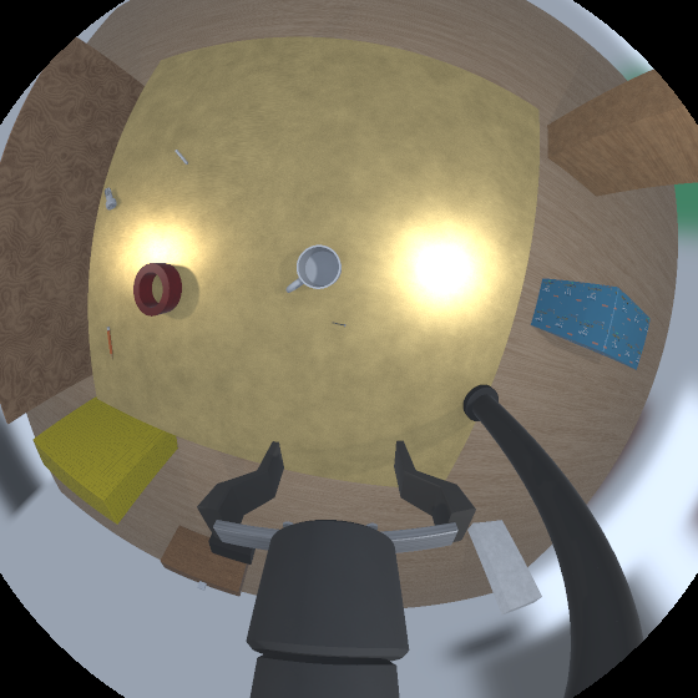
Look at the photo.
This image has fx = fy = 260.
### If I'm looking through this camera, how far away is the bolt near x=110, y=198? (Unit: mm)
About 372 millimetres.

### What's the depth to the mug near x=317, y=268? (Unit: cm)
About 46.4 centimetres.

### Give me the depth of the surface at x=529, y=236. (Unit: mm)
About 445 millimetres.

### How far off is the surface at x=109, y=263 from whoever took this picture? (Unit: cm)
About 44.0 centimetres.

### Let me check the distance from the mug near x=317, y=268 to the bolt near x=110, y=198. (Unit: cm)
About 60.3 centimetres.

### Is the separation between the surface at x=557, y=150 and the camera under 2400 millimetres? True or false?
True.

